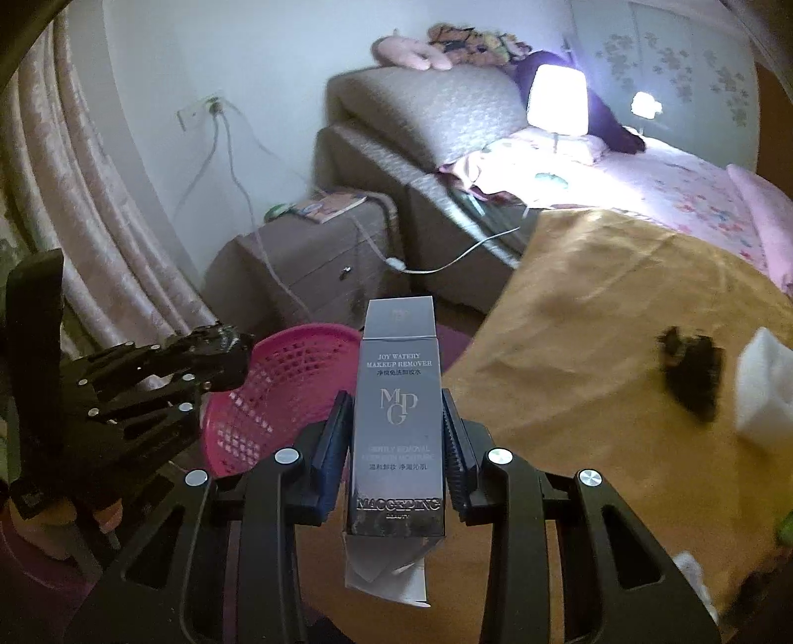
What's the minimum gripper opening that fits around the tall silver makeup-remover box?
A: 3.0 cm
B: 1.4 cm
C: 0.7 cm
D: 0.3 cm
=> A
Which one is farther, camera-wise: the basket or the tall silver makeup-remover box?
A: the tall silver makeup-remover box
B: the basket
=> B
